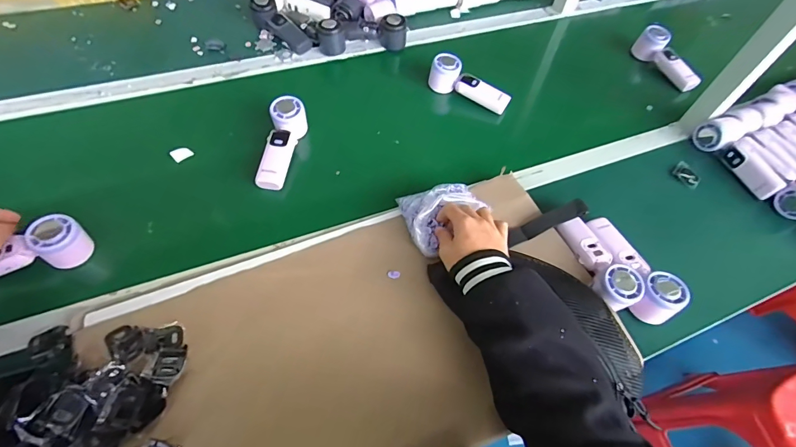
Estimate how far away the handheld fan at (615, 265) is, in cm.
56.4
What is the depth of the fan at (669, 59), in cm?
86.2
